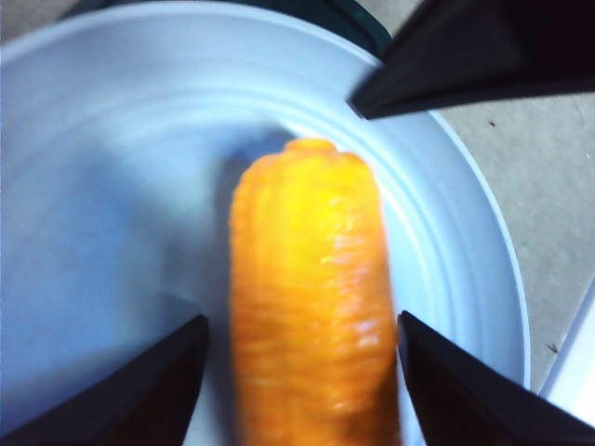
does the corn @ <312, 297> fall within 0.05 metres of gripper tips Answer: yes
